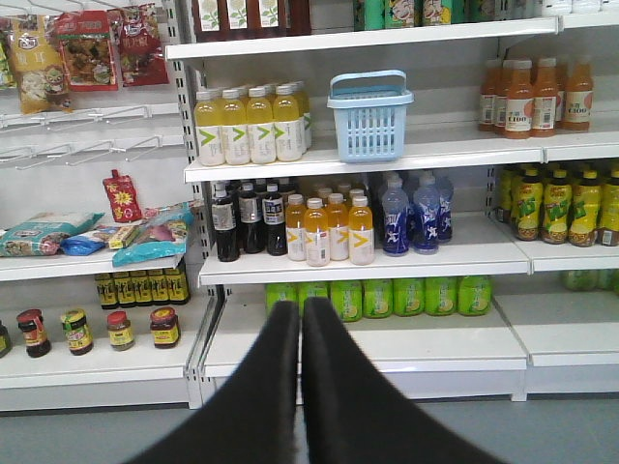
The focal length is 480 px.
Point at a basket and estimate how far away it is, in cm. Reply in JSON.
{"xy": [369, 116], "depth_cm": 110.1}
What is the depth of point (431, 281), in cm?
145.0
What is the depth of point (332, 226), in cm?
128.7
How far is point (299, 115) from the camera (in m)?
1.233
